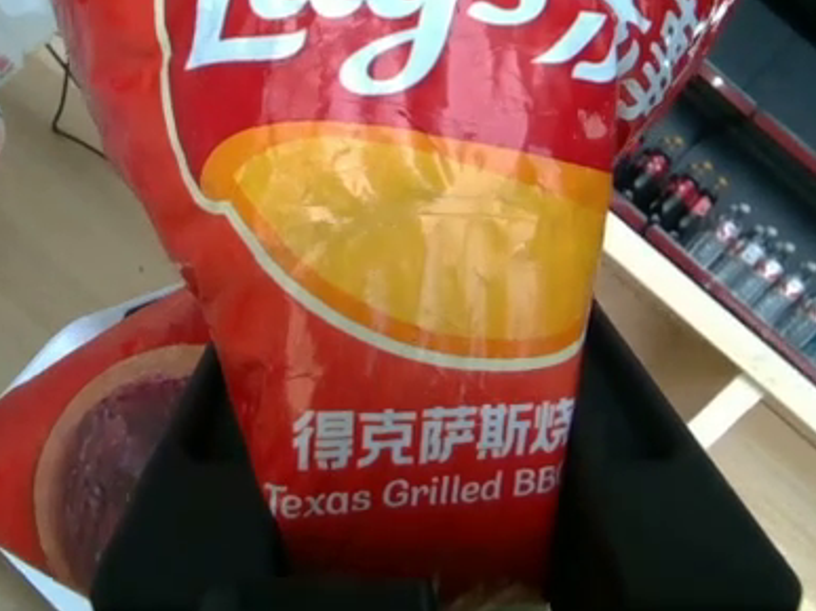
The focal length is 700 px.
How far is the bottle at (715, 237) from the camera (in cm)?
231.5
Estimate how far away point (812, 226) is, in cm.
221.3
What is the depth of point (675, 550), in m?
0.07
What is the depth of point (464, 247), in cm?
6.8
